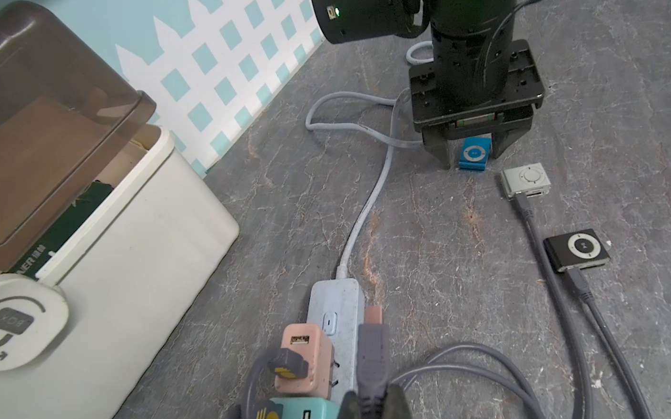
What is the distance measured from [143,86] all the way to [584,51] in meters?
0.570

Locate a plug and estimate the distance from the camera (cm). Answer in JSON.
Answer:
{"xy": [370, 349], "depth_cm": 9.5}

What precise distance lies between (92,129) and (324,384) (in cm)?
23.4

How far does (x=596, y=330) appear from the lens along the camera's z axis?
0.692 feet

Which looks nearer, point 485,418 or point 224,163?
point 485,418

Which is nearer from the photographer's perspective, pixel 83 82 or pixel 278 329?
pixel 83 82

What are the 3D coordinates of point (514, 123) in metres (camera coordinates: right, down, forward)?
(0.149, -0.066, 0.254)

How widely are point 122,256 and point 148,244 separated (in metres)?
0.021

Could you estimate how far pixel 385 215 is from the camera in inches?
13.36

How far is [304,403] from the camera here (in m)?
0.184

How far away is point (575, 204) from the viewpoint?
27.3cm

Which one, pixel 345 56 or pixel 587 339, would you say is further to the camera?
pixel 345 56

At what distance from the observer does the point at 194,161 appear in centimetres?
52.2

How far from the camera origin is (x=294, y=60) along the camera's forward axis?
2.120 feet

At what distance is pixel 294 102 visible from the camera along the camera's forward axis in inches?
20.90

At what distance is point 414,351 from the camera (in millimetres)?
247

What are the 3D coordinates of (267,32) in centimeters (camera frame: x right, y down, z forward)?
(-11.3, -28.4, 58.8)

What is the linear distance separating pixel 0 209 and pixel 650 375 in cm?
42.6
